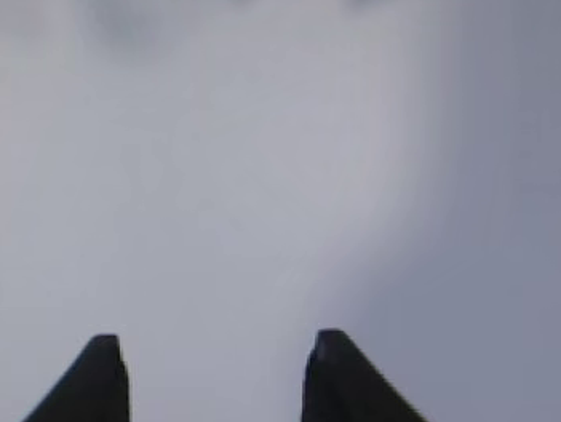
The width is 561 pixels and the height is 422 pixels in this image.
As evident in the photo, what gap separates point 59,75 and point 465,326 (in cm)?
15.1

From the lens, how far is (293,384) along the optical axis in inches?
10.80

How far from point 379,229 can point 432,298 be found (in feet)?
0.095

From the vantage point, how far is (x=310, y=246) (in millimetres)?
252

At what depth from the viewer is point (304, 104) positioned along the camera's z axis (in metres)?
0.234

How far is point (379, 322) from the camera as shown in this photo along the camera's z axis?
0.260 m

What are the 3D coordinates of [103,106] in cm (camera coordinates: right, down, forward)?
(-5.5, -3.3, 24.1)

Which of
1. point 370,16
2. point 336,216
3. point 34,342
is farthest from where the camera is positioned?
point 34,342

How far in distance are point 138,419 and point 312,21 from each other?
15.8cm

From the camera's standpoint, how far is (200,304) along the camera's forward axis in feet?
0.872

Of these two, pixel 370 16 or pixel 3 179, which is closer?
pixel 370 16

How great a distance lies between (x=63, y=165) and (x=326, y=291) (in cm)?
9.5

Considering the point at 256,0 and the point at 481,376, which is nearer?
the point at 256,0

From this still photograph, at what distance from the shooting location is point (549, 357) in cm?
25.9

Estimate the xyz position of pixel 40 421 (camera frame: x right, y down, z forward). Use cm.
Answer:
(-2.8, 2.4, 8.9)

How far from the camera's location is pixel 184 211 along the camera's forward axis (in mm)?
252

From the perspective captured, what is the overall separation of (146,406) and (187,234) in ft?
0.240

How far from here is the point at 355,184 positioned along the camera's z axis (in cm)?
24.2

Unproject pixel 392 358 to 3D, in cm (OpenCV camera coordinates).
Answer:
(3.7, 4.9, 26.5)

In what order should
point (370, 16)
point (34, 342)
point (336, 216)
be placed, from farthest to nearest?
point (34, 342) > point (336, 216) > point (370, 16)

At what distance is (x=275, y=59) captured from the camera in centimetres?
22.9

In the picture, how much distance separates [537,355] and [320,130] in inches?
3.97
